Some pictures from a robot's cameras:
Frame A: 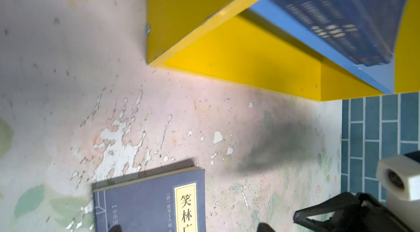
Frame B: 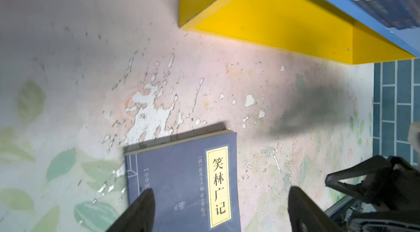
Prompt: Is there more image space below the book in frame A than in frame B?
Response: no

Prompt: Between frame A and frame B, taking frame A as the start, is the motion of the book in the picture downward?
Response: no

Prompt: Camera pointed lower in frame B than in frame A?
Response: yes

